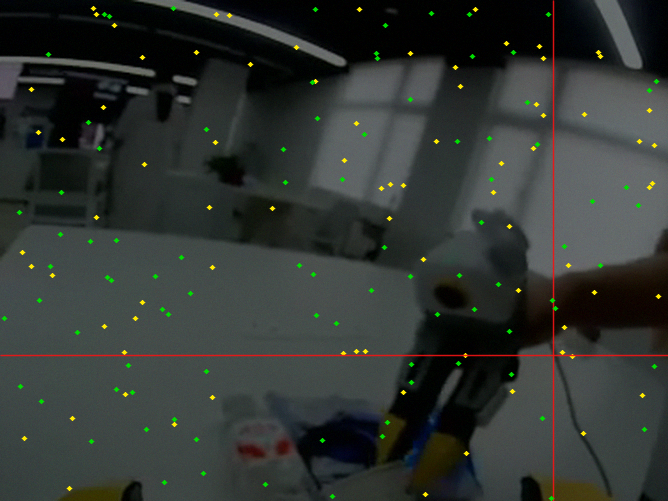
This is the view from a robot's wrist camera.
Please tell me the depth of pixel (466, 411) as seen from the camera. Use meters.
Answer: 0.24 m
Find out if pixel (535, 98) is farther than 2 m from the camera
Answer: yes
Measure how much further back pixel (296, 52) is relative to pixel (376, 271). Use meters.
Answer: 3.52 m
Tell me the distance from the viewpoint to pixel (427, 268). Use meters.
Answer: 0.25 m
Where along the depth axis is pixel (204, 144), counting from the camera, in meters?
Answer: 5.41 m
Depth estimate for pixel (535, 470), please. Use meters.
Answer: 0.40 m
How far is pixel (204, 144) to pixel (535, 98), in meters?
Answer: 4.55 m
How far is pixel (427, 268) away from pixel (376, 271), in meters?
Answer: 1.10 m
